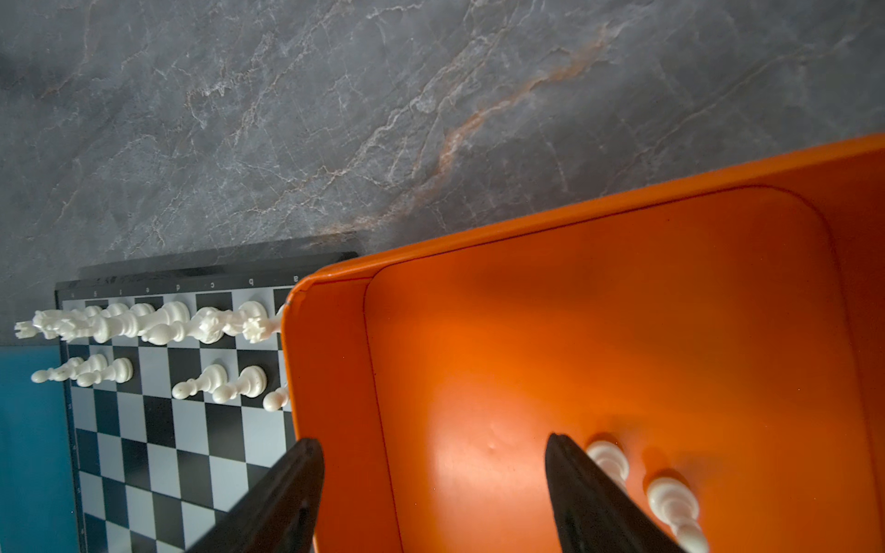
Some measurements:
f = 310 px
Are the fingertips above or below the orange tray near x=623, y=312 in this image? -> Below
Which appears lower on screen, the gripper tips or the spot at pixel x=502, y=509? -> The spot at pixel x=502, y=509
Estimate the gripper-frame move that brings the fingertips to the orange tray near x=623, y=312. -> Right by 7.7 cm, up by 2.0 cm and forward by 4.1 cm
